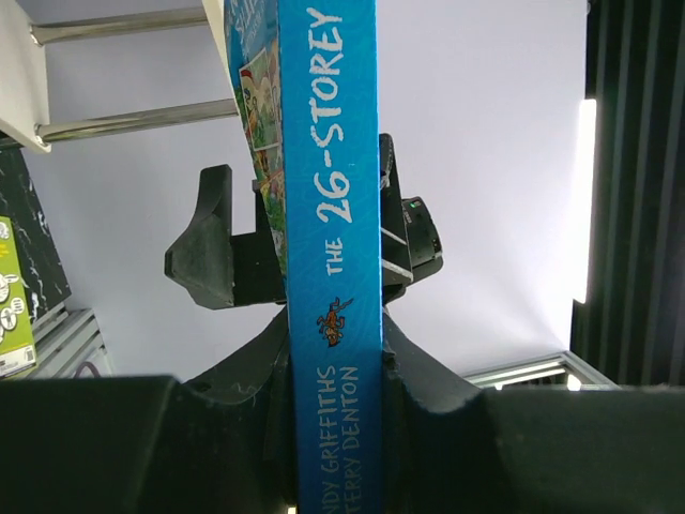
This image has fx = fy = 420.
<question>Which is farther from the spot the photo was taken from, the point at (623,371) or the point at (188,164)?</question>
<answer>point at (623,371)</answer>
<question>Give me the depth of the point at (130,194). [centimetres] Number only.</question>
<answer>68.8</answer>
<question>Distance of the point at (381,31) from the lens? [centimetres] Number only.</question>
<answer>67.1</answer>
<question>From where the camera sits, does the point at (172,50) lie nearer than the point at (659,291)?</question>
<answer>Yep</answer>
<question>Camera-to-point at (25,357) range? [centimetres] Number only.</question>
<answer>51.1</answer>
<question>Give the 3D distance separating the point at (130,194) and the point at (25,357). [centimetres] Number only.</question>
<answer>29.3</answer>
